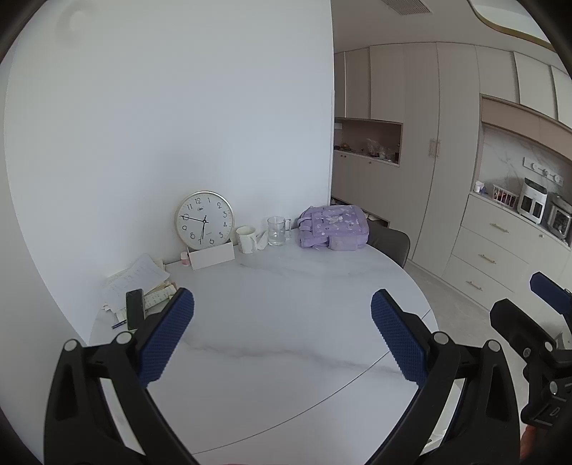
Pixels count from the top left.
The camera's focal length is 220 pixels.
[INFO] wall clock position in the image: (204, 220)
[INFO] pixel (320, 211) observed depth: 46 inches
[INFO] farther target (pixel (320, 123), pixel (210, 328)): Pixel (320, 123)
[INFO] white box (x, y): (212, 256)
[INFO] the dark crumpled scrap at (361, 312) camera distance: Can't see any dark crumpled scrap
